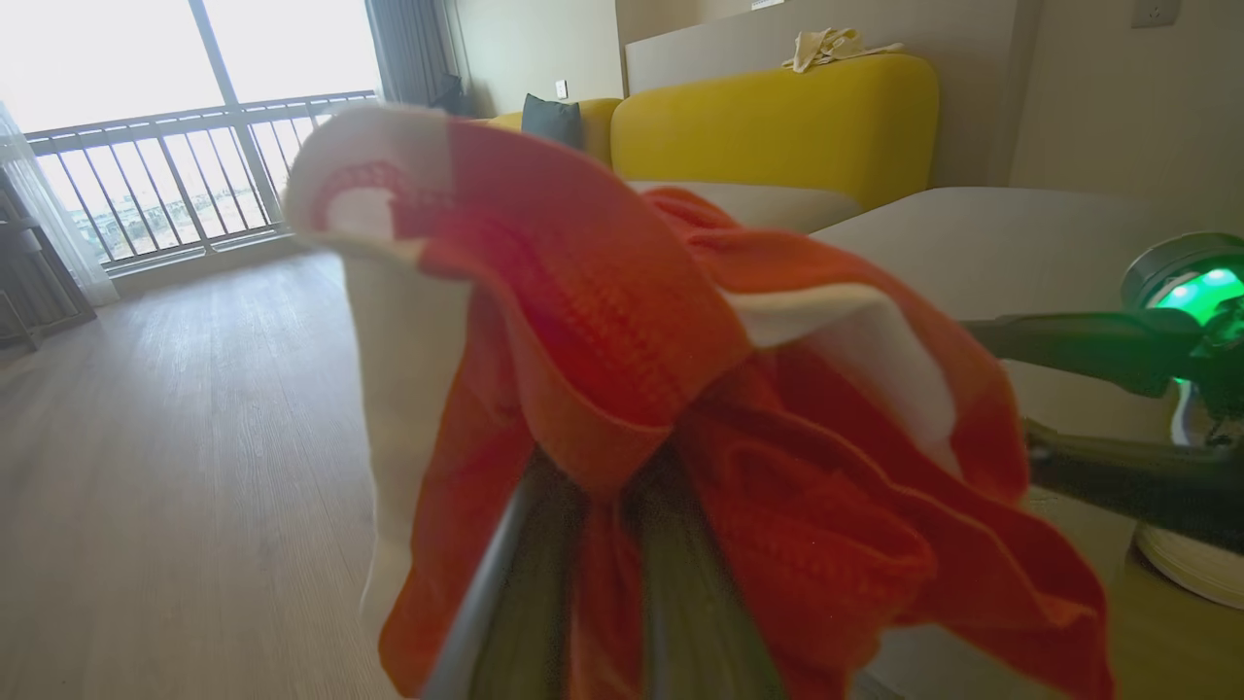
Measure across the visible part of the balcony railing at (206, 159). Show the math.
True size: about 76.1 cm
Edges: (199, 110), (218, 242)
Size in the image = sqrt((218 - 199)^2 + (242 - 110)^2) = 133 px
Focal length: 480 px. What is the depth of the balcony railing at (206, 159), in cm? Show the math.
Depth = focal length * true size / size in the image = 480 * 76.1 / 133 = 274.6 cm
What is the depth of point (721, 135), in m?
1.487
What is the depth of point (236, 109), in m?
2.760
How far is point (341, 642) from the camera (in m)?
0.633
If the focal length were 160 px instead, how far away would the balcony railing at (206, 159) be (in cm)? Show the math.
Depth = focal length * true size / size in the image = 160 * 76.1 / 133 = 91.5 cm
